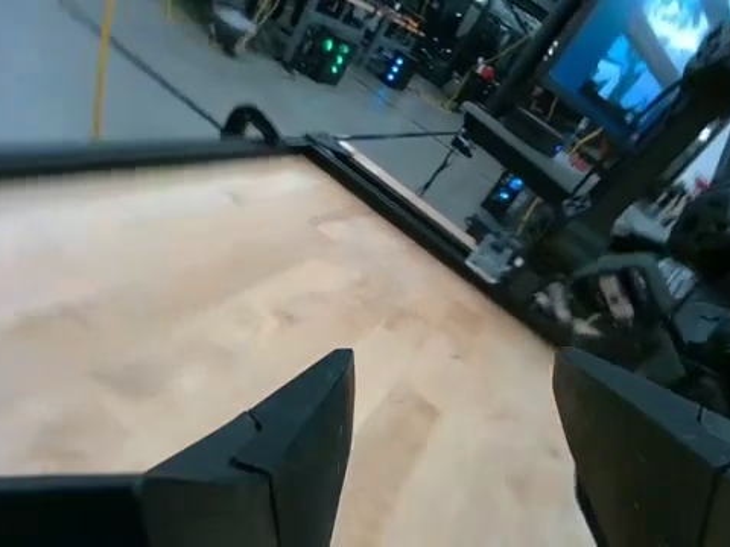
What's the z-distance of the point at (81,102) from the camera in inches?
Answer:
~87.6 inches.
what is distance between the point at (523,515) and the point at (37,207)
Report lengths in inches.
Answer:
~16.4 inches.
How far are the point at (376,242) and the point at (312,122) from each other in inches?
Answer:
~128.1 inches.
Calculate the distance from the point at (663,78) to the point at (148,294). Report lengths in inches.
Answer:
~48.1 inches.
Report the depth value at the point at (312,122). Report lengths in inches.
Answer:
~143.9 inches.
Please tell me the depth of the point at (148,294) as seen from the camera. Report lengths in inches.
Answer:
~13.9 inches.
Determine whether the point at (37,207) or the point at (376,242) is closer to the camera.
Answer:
The point at (37,207).
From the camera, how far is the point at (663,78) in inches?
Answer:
~43.0 inches.
